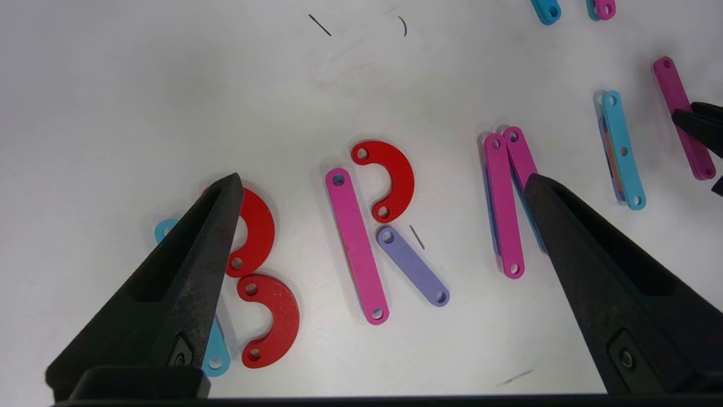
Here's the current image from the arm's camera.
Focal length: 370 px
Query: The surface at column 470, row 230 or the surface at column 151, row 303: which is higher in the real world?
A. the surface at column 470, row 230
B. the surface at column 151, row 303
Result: B
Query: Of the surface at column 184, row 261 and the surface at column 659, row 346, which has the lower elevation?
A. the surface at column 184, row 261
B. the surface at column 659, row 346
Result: A
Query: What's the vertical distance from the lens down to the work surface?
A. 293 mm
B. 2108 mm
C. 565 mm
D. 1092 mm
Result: A
